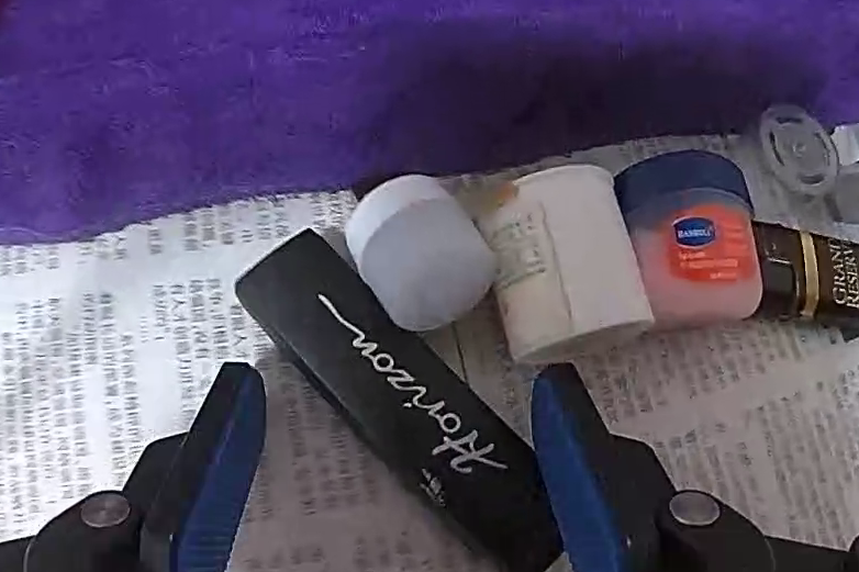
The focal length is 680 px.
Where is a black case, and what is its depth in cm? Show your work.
Location: (398, 404)
Edge pixels: (368, 448), (451, 367)
Size in the image = √((451 - 368)² + (448 - 367)²) = 116 px
Physical size ≈ 2.1 cm
Depth = focal length · physical size / size in the image = 680 · 2.1 / 116 = 12.3 cm
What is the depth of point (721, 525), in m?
0.07
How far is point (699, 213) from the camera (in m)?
0.13
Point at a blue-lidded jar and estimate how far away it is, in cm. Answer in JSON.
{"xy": [693, 238], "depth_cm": 12.8}
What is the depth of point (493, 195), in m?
0.13
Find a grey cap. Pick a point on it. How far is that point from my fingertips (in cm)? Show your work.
Where the fingertips would meet: at (397, 384), depth ≈ 13.1 cm
Grey cap: at (419, 254), depth ≈ 12.1 cm
Ahead = object depth - fingertip depth = 12.1 - 13.1 = -1.0 cm
Right of the fingertips ≈ 0.4 cm
Down from the fingertips ≈ -2.7 cm
Distance = √(ahead² + right² + down²) = √((-1.0)² + 0.4² + (-2.7)²) = 2.9 cm
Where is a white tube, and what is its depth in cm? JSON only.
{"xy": [564, 259], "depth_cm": 11.7}
